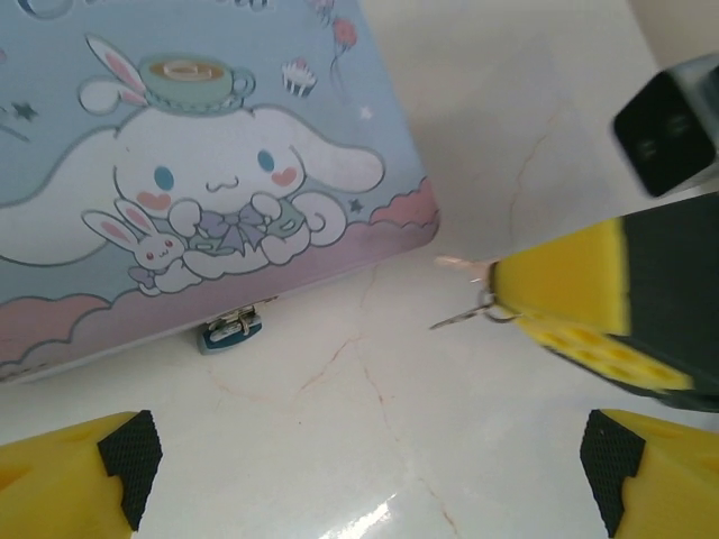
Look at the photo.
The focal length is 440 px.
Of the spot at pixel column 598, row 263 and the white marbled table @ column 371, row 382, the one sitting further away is the white marbled table @ column 371, row 382.
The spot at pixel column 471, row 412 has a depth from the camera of 26 centimeters.
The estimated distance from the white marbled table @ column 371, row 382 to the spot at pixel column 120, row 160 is 16 centimeters.
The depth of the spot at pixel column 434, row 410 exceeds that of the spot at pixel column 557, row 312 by 12 centimeters.
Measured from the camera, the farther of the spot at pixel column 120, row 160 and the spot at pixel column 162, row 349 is the spot at pixel column 162, row 349.
